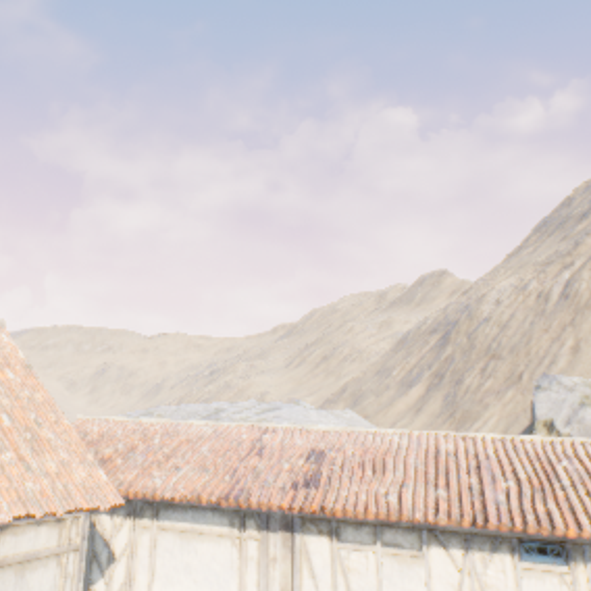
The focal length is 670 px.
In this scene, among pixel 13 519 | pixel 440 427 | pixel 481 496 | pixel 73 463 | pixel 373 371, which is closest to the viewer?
pixel 13 519

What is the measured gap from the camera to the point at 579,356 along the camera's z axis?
170 feet

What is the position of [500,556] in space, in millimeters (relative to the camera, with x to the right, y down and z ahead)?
(3196, 4123, 12873)

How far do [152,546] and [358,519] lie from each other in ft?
13.4

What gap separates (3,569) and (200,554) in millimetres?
5594

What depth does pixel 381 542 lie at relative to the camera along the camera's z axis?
43.4 feet

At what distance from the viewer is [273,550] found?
13.6m

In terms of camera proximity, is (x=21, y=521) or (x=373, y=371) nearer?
(x=21, y=521)

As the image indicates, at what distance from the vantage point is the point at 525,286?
6716cm

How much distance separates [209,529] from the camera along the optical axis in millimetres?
13836

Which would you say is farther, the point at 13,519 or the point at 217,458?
the point at 217,458

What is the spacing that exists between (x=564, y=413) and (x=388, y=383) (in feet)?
155

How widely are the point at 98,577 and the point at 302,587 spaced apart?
410cm

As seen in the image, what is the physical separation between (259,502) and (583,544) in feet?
17.1

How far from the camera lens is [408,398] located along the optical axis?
63.8 meters

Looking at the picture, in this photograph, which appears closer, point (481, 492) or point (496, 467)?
point (481, 492)

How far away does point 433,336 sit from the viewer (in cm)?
7609

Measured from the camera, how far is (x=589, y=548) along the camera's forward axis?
1266 centimetres

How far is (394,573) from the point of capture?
13116mm

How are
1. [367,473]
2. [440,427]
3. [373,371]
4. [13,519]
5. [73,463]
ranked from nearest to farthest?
[13,519], [73,463], [367,473], [440,427], [373,371]

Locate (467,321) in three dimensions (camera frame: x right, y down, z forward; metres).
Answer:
(15.75, 1.69, 69.69)

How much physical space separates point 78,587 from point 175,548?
140 inches

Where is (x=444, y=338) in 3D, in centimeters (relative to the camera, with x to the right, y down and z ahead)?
(1398, 341, 7185)
